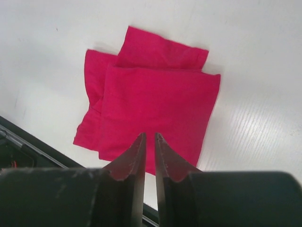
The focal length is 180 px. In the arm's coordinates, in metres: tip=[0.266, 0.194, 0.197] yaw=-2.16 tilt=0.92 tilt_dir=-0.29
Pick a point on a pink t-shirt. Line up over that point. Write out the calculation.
Pink t-shirt: pixel (155, 104)
Spot straight below the gripper: (186, 125)
Offset right in the picture: about -0.053 m
Offset up in the picture: about 0.034 m
Picture right, in the arm's axes = (cos(yaw), sin(yaw)) = (cos(-2.16), sin(-2.16)) = (-0.556, -0.831)
Picture up, in the arm's axes = (-sin(yaw), cos(yaw)) = (0.831, -0.556)
Move = offset right * picture right + offset up * picture up = -0.053 * (-0.556, -0.831) + 0.034 * (0.831, -0.556) = (0.058, 0.025) m
Target = tip + move = (0.266, 0.194) + (0.058, 0.025) = (0.324, 0.219) m
Distance to move = sqrt(0.058^2 + 0.025^2) = 0.063 m
Lined up to begin with (within 0.02 m)? 0.063 >= 0.02, so no
